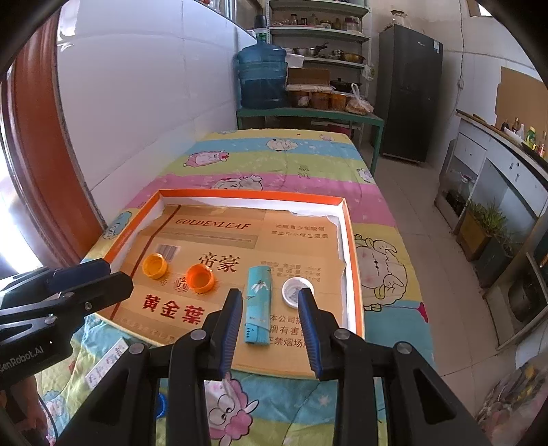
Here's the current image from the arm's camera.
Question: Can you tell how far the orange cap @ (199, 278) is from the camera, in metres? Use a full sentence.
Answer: The range from the camera to the orange cap @ (199, 278) is 0.218 m.

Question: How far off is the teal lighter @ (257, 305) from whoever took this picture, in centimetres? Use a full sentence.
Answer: From where the picture was taken, the teal lighter @ (257, 305) is about 18.7 cm away.

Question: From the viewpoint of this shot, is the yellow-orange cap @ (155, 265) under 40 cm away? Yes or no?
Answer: yes

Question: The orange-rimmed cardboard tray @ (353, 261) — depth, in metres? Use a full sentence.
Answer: The orange-rimmed cardboard tray @ (353, 261) is at a depth of 0.207 m.

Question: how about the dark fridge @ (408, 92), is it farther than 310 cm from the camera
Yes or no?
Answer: no

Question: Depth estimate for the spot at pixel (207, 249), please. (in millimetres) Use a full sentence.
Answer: Relative to the camera, the spot at pixel (207, 249) sits at a depth of 250 mm.

